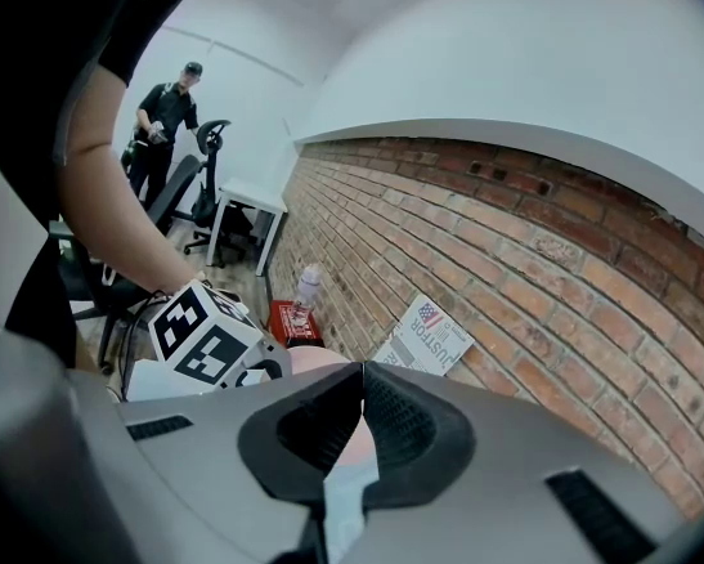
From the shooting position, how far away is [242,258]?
231.1cm

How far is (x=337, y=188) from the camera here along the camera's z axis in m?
1.21

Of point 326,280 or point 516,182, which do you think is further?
point 326,280

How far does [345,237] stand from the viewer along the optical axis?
101.4 cm

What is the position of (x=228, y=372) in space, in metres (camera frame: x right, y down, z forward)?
(-0.121, 0.091, 0.168)

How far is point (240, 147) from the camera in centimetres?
207.6

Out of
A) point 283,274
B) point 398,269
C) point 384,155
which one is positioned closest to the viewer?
point 398,269

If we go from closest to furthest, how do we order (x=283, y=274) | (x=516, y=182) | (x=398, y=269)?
(x=516, y=182), (x=398, y=269), (x=283, y=274)

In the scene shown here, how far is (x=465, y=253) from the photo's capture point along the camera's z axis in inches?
19.55

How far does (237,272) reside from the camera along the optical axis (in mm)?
2057

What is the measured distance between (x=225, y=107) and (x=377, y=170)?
2.63 metres

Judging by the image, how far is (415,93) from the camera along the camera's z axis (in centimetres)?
53.4

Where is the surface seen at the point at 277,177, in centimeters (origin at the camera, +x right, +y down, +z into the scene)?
(-107.9, -146.9, 244.3)

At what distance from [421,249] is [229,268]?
2163 mm

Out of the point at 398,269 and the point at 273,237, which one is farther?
the point at 273,237

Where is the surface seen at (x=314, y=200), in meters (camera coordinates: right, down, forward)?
(-0.309, -0.660, 1.484)

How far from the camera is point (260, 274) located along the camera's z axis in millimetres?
2213

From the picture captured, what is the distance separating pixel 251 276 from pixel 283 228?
678 mm

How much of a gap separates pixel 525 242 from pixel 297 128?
118.08 inches

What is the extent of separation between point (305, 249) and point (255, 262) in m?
1.32

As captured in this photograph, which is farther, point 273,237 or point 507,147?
point 273,237

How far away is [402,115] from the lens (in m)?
0.58

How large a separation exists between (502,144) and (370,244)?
2.020 feet
